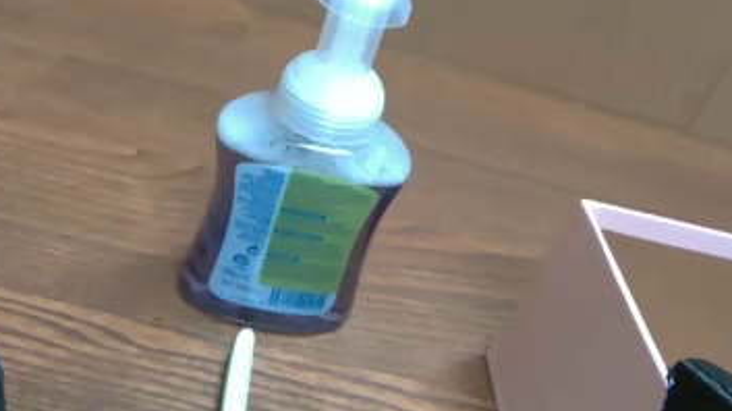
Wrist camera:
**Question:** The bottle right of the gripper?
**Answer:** No.

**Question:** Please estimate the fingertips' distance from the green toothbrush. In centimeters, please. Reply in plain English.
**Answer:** Distance from the claw tips to the green toothbrush is estimated at 20.0 cm.

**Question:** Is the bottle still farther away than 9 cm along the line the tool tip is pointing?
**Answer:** Yes.

